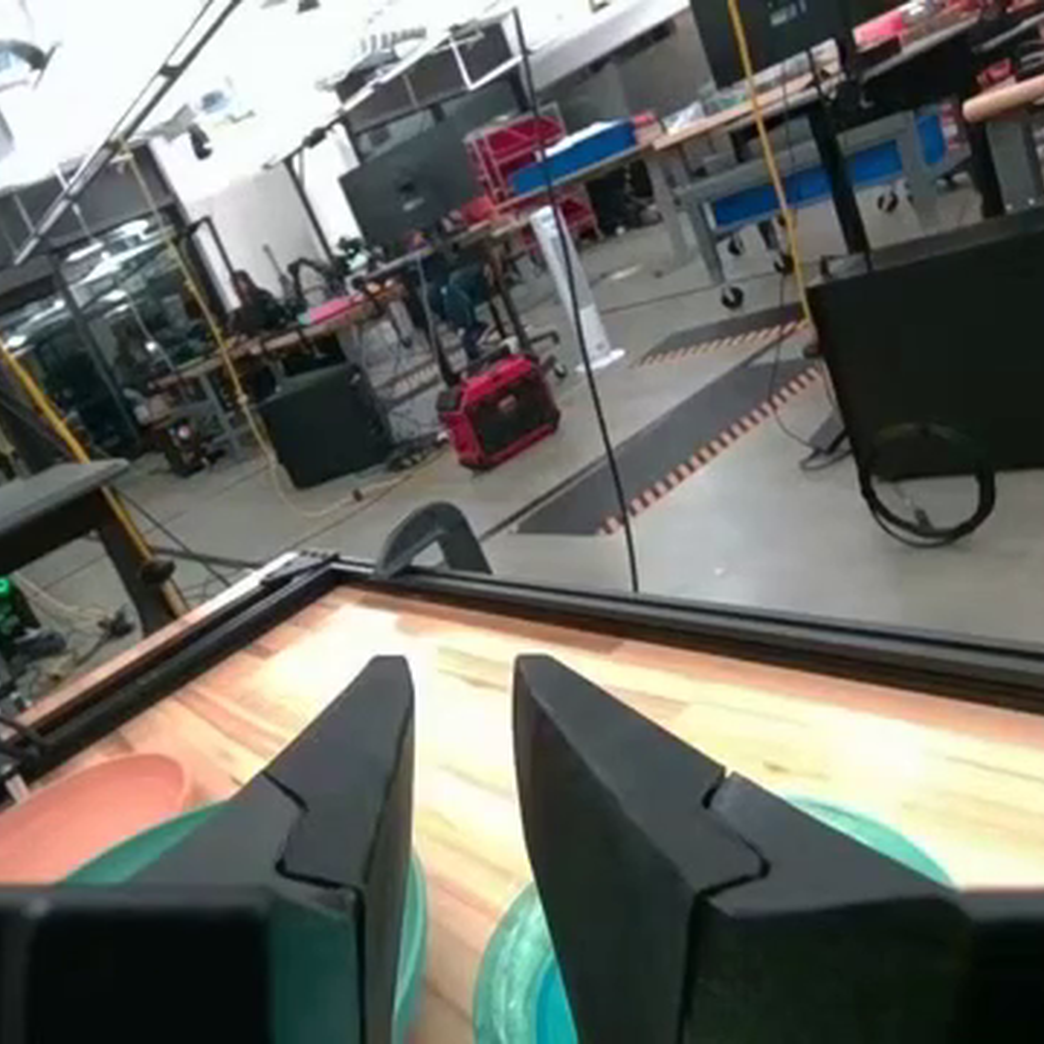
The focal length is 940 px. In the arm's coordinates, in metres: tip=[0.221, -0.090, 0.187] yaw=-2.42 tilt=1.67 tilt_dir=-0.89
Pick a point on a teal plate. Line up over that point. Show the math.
Teal plate: pixel (523, 981)
Where the gripper would land: below the image
Gap right in the image ≈ -0.042 m
Gap up in the image ≈ 0.178 m
Image right, in the arm's axes = (cos(yaw), sin(yaw)) = (cos(-2.42), sin(-2.42)) = (-0.751, -0.661)
Image up, in the arm's axes = (-sin(yaw), cos(yaw)) = (0.661, -0.751)
Move = gap right * image right + gap up * image up = -0.042 * (-0.751, -0.661) + 0.178 * (0.661, -0.751) = (0.149, -0.106) m
New position = tip + move = (0.221, -0.090) + (0.149, -0.106) = (0.370, -0.196) m
Distance to move = sqrt(0.149^2 + (-0.106)^2) = 0.183 m
Already lined up (within 0.02 m)? 0.183 >= 0.02, so no
